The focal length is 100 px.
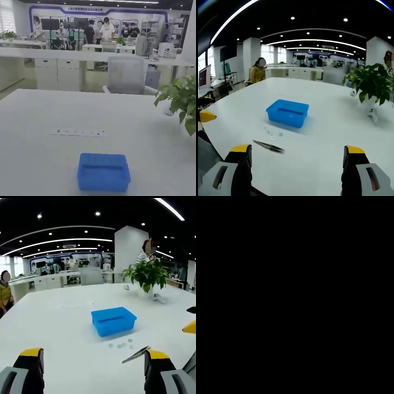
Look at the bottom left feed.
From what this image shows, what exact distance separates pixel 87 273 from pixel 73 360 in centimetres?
167.6

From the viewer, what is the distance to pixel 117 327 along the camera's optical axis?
0.350m

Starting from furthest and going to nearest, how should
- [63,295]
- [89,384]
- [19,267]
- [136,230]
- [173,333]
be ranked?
[19,267] > [136,230] > [63,295] > [173,333] > [89,384]

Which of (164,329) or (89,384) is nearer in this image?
(89,384)

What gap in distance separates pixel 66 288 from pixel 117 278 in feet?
9.813

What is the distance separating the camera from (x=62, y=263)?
16.674ft

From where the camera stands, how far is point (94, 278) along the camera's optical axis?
1834 millimetres

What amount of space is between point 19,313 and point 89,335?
1.694 feet

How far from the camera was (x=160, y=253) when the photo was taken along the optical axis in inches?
174.68

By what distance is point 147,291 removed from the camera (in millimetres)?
674

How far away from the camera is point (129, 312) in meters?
0.423

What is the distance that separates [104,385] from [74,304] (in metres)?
0.534

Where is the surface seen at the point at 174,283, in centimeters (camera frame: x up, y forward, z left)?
(37.8, 202.0, -209.5)

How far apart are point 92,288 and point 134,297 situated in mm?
456

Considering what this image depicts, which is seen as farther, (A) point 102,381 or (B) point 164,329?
(B) point 164,329

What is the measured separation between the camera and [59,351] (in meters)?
0.266

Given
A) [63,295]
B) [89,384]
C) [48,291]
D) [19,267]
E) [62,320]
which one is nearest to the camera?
[89,384]

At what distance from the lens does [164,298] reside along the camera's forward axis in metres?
0.755

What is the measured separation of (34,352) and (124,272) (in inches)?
33.54

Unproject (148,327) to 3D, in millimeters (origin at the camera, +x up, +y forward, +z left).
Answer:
(-138, 387, -235)

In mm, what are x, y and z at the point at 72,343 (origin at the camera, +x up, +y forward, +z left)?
(-168, 307, 91)

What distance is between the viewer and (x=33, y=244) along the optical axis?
3568 mm

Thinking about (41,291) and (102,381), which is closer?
(102,381)
